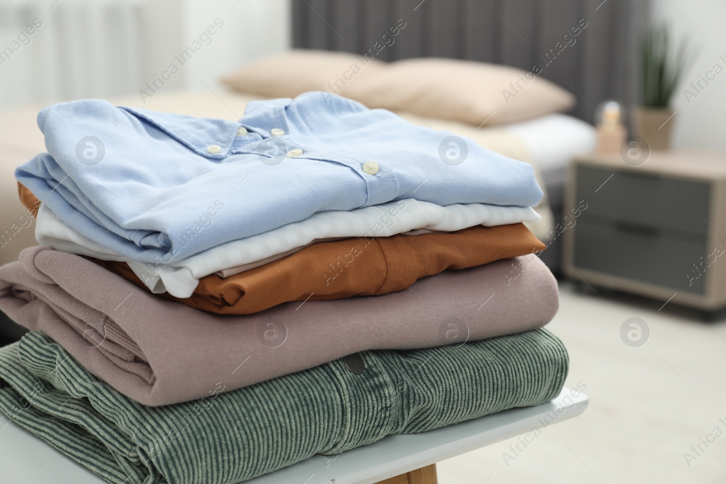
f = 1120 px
the light blue folded shirt located at <247, 172> z-depth - 0.732 m.
camera-to-pixel <83, 165> distance - 0.734 m.
depth to the rust brown folded shirt located at <345, 268> - 0.730 m.
pixel <265, 223> depth value - 0.711 m.
the white folded shirt located at <282, 238> distance from viewpoint - 0.717 m.
depth to pixel <450, 305> - 0.760 m.
